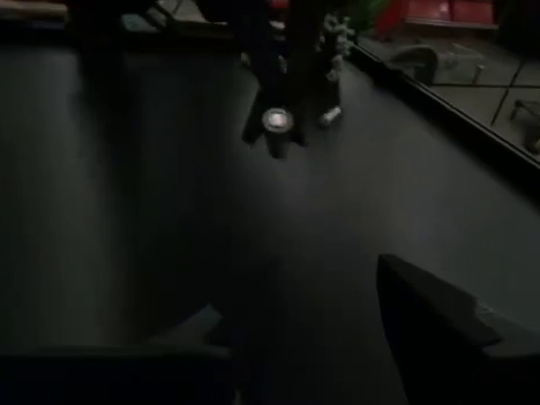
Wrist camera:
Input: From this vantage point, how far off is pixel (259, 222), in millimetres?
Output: 247
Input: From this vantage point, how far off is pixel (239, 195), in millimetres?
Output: 266
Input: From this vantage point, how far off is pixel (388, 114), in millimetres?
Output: 425
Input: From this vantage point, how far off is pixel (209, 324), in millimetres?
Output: 67
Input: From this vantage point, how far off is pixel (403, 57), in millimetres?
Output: 514
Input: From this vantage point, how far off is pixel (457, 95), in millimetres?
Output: 3041
